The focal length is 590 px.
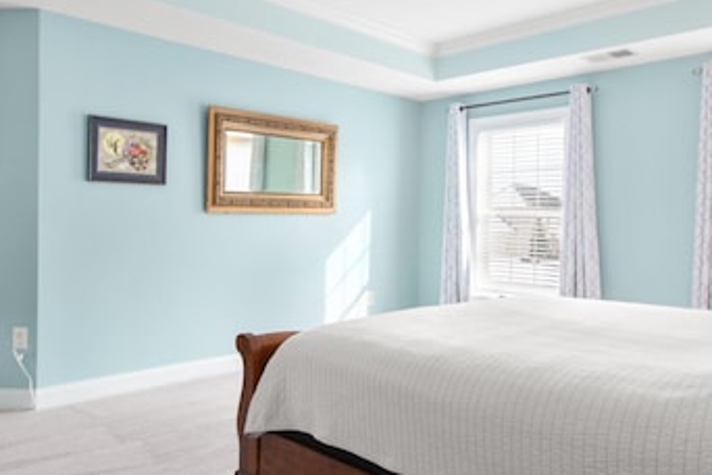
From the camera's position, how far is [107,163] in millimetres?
3540

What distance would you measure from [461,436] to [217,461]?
4.98ft

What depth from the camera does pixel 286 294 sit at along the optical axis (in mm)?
4599

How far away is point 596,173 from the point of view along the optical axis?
15.1 feet

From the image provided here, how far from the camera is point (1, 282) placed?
325 cm

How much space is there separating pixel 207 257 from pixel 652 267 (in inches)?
124

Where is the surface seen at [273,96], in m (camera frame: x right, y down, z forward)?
(-0.64, -1.07, 4.45)

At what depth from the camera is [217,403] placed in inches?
137

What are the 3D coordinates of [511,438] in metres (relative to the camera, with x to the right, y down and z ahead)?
(0.37, 0.48, 1.46)

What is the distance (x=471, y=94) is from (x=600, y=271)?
1.92 m

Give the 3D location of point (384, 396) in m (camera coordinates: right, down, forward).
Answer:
(0.08, 0.47, 1.75)

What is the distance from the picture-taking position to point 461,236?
5.33 meters

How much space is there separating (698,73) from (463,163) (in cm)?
186

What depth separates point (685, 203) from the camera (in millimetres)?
4198

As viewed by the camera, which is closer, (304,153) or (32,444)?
(32,444)

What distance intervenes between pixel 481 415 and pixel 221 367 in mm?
2989

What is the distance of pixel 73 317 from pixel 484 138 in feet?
12.1

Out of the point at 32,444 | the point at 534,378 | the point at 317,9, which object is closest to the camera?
the point at 534,378

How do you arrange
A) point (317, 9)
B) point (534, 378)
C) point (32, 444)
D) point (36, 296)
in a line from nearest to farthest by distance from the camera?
point (534, 378) < point (32, 444) < point (36, 296) < point (317, 9)

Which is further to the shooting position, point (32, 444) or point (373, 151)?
point (373, 151)

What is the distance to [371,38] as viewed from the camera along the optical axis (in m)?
4.46

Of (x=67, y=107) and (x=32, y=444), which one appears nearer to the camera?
(x=32, y=444)

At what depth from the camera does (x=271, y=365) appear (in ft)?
7.00
